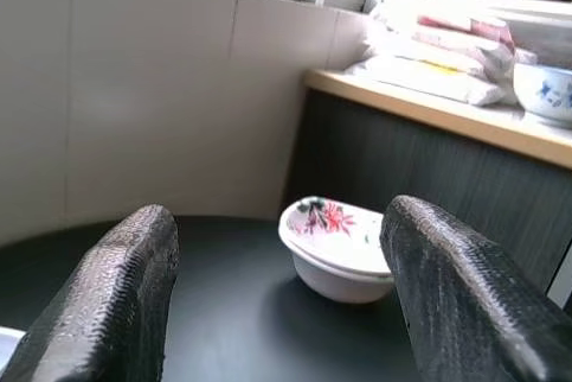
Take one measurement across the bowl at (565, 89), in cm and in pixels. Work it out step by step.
Real size ≈ 6.3 cm
Edges: (560, 125), (568, 70)
Apparent size = √((568 − 560)² + (125 − 70)²) = 56 px
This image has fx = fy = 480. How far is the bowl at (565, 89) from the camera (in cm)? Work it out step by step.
Depth = focal length × real size / apparent size = 480 × 6.3 / 56 = 54.0 cm
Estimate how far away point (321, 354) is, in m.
0.376
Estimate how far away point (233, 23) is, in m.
0.559
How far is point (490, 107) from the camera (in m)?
0.619
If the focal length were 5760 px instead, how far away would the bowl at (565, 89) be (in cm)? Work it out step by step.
Depth = focal length × real size / apparent size = 5760 × 6.3 / 56 = 648.0 cm
